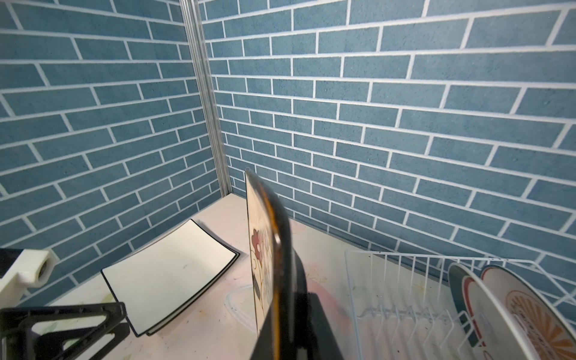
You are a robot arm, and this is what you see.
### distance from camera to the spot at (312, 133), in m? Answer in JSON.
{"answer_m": 0.523}

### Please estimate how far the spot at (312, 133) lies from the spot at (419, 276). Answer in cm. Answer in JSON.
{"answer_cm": 40.6}

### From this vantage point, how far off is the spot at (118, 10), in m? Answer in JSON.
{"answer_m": 0.455}

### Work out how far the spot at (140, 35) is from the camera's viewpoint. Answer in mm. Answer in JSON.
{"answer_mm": 497}

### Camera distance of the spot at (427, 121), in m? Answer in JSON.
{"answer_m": 0.379}

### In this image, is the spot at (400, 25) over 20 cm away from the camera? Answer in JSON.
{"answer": true}

